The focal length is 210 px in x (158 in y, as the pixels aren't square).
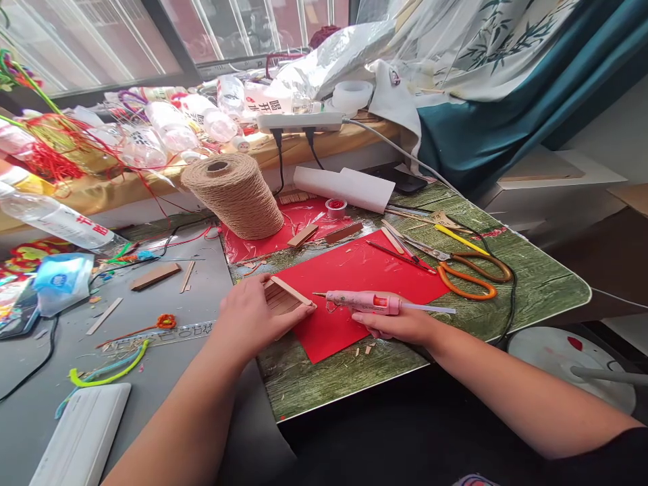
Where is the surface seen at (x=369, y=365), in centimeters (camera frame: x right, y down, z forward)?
(6.9, 24.6, 31.3)

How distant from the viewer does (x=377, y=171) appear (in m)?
0.605

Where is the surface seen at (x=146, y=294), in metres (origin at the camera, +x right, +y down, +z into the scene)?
(-0.359, 0.139, 0.429)

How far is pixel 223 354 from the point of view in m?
0.250

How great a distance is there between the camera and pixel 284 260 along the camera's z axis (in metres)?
0.449

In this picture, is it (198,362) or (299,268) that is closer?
(198,362)

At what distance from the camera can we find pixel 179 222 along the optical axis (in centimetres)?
55.3

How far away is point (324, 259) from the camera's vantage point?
440mm

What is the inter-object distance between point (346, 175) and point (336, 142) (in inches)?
3.74

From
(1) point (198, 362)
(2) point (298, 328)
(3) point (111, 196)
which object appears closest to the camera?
(1) point (198, 362)

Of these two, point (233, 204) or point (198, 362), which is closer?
point (198, 362)

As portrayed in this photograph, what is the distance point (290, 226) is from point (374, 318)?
0.330 m

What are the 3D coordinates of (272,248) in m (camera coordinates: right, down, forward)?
(-0.112, 0.016, 0.468)

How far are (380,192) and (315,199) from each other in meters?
0.171

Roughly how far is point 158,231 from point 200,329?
0.358 metres

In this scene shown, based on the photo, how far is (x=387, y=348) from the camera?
0.326 meters

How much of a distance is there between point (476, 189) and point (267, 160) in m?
0.605

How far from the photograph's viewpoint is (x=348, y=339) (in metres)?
0.338

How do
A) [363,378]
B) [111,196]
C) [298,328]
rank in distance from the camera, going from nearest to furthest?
[363,378]
[298,328]
[111,196]

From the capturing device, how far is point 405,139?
51.8 centimetres

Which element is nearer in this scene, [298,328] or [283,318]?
[283,318]

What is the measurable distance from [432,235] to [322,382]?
0.409 meters

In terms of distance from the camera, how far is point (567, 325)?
0.895 m
